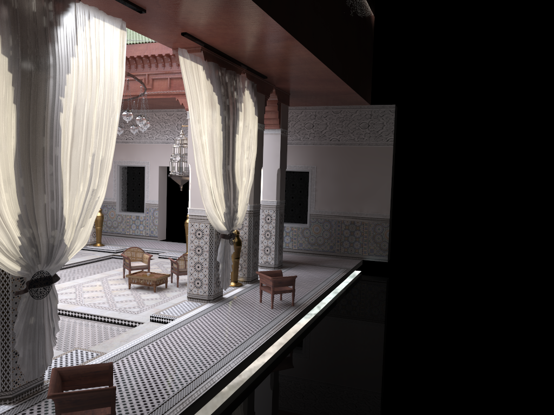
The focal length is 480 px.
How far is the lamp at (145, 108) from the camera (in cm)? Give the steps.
Edges: (145, 89), (143, 132)
Real size ≈ 37.8 cm
Size in pixels = √((145 − 143)² + (132 − 89)²) = 43 px
Depth = focal length × real size / size in pixels = 480 × 37.8 / 43 = 422.0 cm
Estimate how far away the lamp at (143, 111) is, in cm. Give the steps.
Edges: (141, 97), (143, 132)
Real size ≈ 32.5 cm
Size in pixels = √((143 − 141)² + (132 − 97)²) = 35 px
Depth = focal length × real size / size in pixels = 480 × 32.5 / 35 = 445.7 cm
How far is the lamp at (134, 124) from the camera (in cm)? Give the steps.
Edges: (135, 99), (133, 134)
Real size ≈ 35.1 cm
Size in pixels = √((135 − 133)² + (134 − 99)²) = 35 px
Depth = focal length × real size / size in pixels = 480 × 35.1 / 35 = 481.4 cm
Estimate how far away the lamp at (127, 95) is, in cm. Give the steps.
Edges: (125, 80), (130, 120)
Real size ≈ 30.6 cm
Size in pixels = √((130 − 125)² + (120 − 80)²) = 40 px
Depth = focal length × real size / size in pixels = 480 × 30.6 / 40 = 367.2 cm
